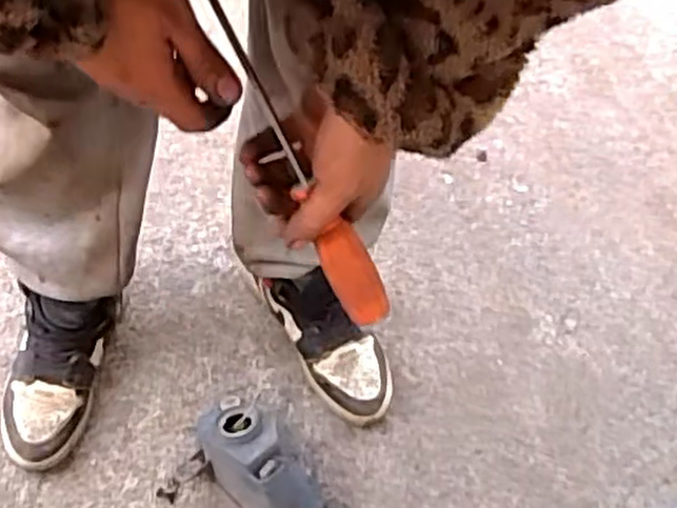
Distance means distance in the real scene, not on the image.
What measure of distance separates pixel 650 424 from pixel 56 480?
29.04 inches

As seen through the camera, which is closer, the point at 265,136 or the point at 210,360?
the point at 265,136

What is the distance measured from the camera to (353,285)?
522 mm

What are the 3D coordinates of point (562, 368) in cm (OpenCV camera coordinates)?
(29.0, 15.3, 102.8)

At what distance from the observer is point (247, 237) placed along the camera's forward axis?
0.842 m

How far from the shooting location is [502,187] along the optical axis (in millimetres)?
1192

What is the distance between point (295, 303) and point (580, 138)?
0.617 m

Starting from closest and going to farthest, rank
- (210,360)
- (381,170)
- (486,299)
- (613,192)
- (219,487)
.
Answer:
1. (381,170)
2. (219,487)
3. (210,360)
4. (486,299)
5. (613,192)

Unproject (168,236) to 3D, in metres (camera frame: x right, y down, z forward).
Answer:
(-0.236, -0.024, 1.056)

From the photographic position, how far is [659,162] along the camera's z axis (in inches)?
50.29

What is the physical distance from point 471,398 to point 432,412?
5.4cm

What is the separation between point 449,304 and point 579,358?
0.182 m

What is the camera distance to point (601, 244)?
3.816ft

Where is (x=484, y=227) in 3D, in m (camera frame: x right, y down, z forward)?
(0.208, -0.034, 1.155)

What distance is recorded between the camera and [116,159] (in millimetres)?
729

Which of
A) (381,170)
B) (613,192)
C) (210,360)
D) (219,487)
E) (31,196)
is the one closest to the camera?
(381,170)

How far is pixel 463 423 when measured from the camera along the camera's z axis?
0.958m

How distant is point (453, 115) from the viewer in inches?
17.10

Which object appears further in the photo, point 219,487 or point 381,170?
point 219,487

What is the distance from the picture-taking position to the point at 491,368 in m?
1.005

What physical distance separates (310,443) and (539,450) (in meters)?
0.287

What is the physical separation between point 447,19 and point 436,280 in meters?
0.707

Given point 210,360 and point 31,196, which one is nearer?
point 31,196
